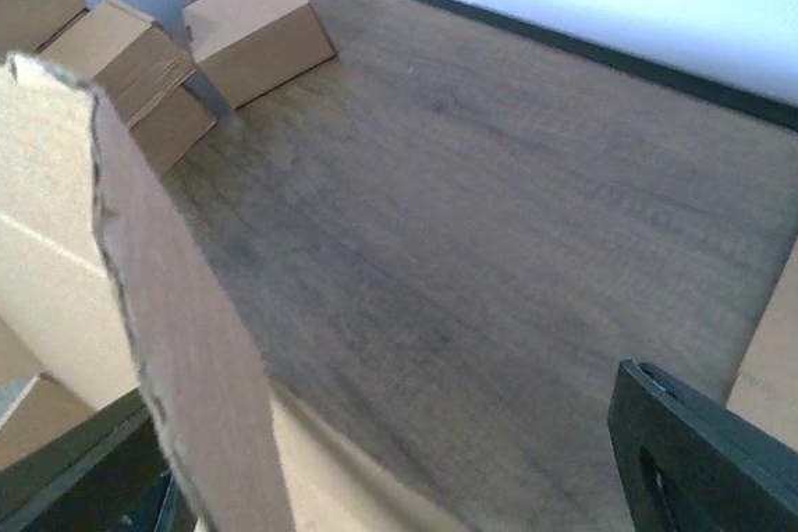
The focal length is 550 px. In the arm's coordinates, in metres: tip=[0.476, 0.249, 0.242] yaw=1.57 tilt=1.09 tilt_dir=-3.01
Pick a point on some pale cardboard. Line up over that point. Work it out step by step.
Pale cardboard: pixel (793, 389)
Where the gripper would land: (527, 522)
Error right in the image ≈ 0.133 m
Error up in the image ≈ 0.051 m
Image right, in the arm's axes = (cos(yaw), sin(yaw)) = (cos(1.57), sin(1.57)) = (0.001, 1.000)
Image up, in the arm's axes = (-sin(yaw), cos(yaw)) = (-1.000, 0.001)
Move = error right * image right + error up * image up = 0.133 * (0.001, 1.000) + 0.051 * (-1.000, 0.001) = (-0.051, 0.133) m
Target = tip + move = (0.476, 0.249) + (-0.051, 0.133) = (0.425, 0.382) m
Length of the move = sqrt((-0.051)^2 + 0.133^2) = 0.142 m
Lined up before moving (within 0.02 m)? 0.142 >= 0.02, so no
